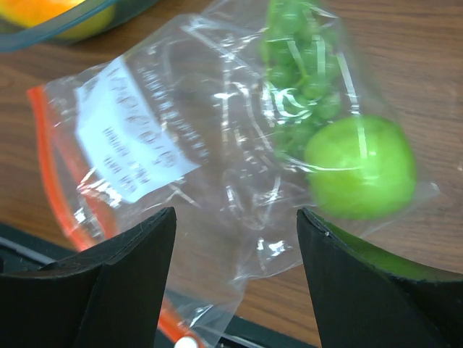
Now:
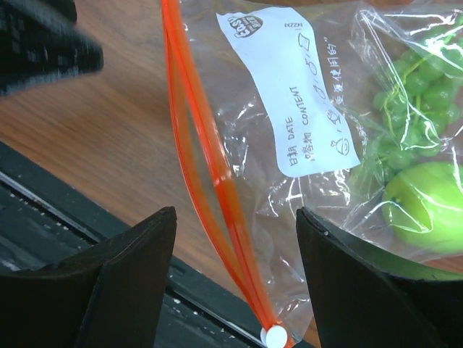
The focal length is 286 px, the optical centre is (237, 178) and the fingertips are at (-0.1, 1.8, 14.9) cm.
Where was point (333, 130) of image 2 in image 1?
[149, 150]
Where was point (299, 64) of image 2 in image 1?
[112, 106]
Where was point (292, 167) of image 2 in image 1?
[133, 194]
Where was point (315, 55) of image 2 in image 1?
[133, 89]
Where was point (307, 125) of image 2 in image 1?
[127, 154]
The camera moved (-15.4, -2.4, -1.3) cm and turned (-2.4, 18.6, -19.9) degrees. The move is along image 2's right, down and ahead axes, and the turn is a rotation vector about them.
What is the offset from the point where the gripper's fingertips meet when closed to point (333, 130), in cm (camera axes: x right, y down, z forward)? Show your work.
In image 1: (149, 150)
Lens distortion: small
Corrected for the turn = (149, 150) rotated by (2.4, -18.6, 19.9) degrees = (54, 81)
Disparity in x = 54 − 333 = -279 px
Pixels from centre = 54 − 237 = -183 px
Depth = (focal length × move right − pixels from centre × move ahead) ÷ disparity = (286 × (-15.4) − (-183) × (-1.3)) ÷ (-279) = (-4404.4 − 237.9) ÷ (-279) = -4642.3 ÷ (-279) = 16.6 cm
Right of the camera = (x − centre x) × depth ÷ focal length = (333 − 237) × 16.6 ÷ 286 = 5.6 cm
Down from the camera = (y − centre y) × depth ÷ focal length = (130 − 178) × 16.6 ÷ 286 = -2.8 cm
From the fingertips = (right, down, depth) − fingertips = (5.6, -2.8, 16.6) − (-0.1, 1.8, 14.9) = (5.7, -4.6, 1.7) cm
Between the fingers? no
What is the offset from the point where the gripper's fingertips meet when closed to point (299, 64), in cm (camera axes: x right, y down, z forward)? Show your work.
In image 1: (112, 106)
Lens distortion: small
Corrected for the turn = (112, 106) rotated by (2.4, -18.6, 19.9) degrees = (23, 10)
Disparity in x = 23 − 299 = -276 px
Pixels from centre = 23 − 237 = -214 px
Depth = (focal length × move right − pixels from centre × move ahead) ÷ disparity = (286 × (-15.4) − (-214) × (-1.3)) ÷ (-276) = (-4404.4 − 278.2) ÷ (-276) = -4682.6 ÷ (-276) = 17.0 cm
Right of the camera = (x − centre x) × depth ÷ focal length = (299 − 237) × 17.0 ÷ 286 = 3.7 cm
Down from the camera = (y − centre y) × depth ÷ focal length = (64 − 178) × 17.0 ÷ 286 = -6.8 cm
From the fingertips = (right, down, depth) − fingertips = (3.7, -6.8, 17.0) − (-0.1, 1.8, 14.9) = (3.8, -8.6, 2.1) cm
Between the fingers? no
